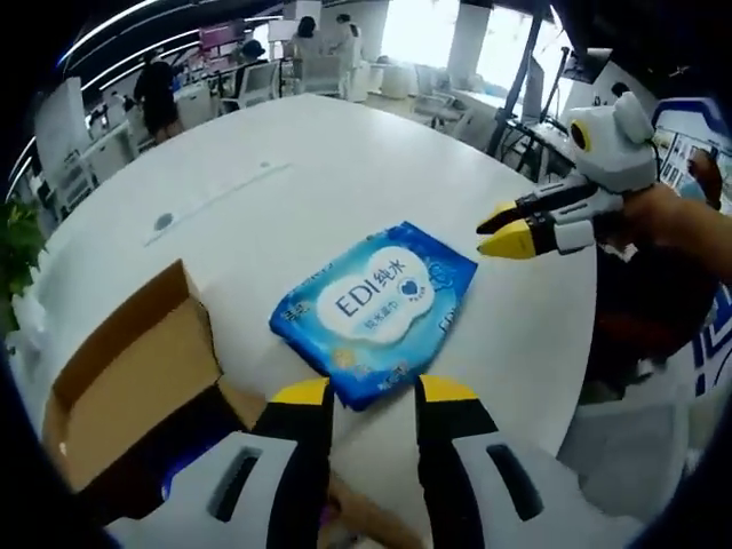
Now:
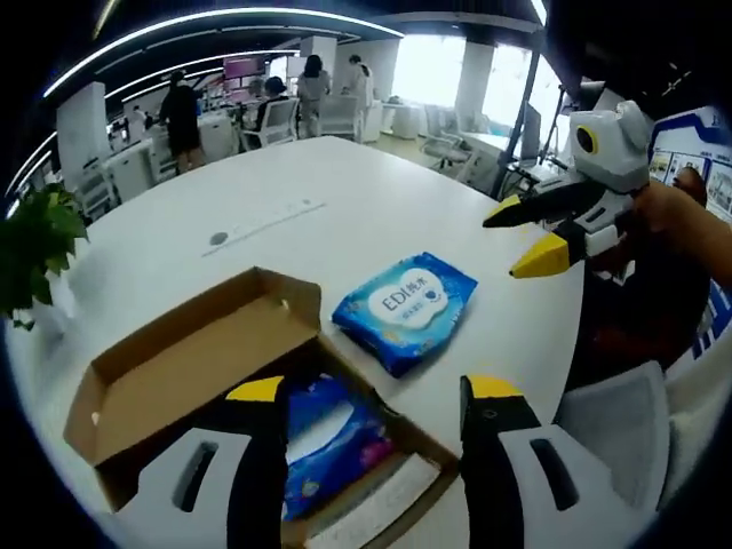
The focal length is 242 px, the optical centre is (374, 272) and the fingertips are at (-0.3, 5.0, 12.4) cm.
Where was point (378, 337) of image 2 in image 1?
[326, 361]
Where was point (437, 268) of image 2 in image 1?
[421, 245]
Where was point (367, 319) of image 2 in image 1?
[314, 331]
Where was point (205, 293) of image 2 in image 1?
[123, 305]
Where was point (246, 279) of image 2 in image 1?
[165, 280]
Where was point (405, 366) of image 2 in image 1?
[367, 401]
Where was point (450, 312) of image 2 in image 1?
[437, 315]
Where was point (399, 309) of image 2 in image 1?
[361, 314]
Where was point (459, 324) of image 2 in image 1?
[449, 332]
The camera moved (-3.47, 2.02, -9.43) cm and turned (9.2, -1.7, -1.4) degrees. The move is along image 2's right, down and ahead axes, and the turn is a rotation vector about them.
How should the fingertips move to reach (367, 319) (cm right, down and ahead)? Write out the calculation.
In image 1: (314, 331)
Lens distortion: small
Corrected for the turn = (314, 331) rotated by (-9.2, 1.7, 1.4) degrees = (317, 372)
Disparity in y = 372 - 319 = 53 px
Pixels from centre = 372 - 272 = 100 px
Depth = (focal length × move down - pixels from centre × move ahead) / disparity = (242 × 2.02 - 100 × (-9.43)) / 53 = (488.84 - (-943)) / 53 = 1431.84 / 53 = 27.0 cm
Right of the camera = (x - centre x) × depth / focal length = (367 - 374) × 27.0 / 242 = -0.8 cm
Down from the camera = (y - centre y) × depth / focal length = (319 - 272) × 27.0 / 242 = 5.2 cm
Offset = (right, down, depth) - fingertips = (-0.8, 5.2, 27.0) - (-0.3, 5.0, 12.4) = (-0.5, 0.2, 14.6) cm
Would the fingertips close on that exact spot? no
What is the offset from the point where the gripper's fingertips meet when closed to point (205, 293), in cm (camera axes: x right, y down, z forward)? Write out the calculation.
In image 1: (123, 305)
Lens distortion: too large to triangulate
Estimated depth ≈ 24.1 cm
Right of the camera ≈ -20.6 cm
Down from the camera ≈ 2.5 cm
Offset = (right, down, depth) - fingertips = (-20.6, 2.5, 24.1) - (-0.3, 5.0, 12.4) = (-20.3, -2.5, 11.7) cm
Would the fingertips close on that exact spot? no
